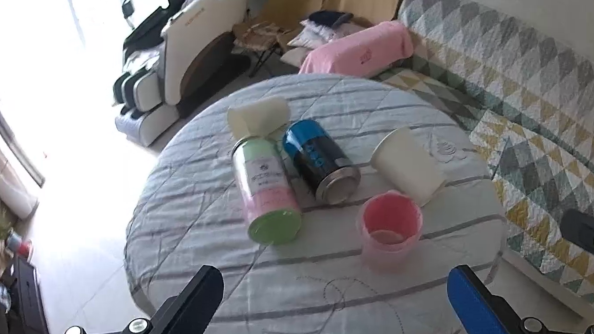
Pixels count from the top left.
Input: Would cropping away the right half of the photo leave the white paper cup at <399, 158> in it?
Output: no
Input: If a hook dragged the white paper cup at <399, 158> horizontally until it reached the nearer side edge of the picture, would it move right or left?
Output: right
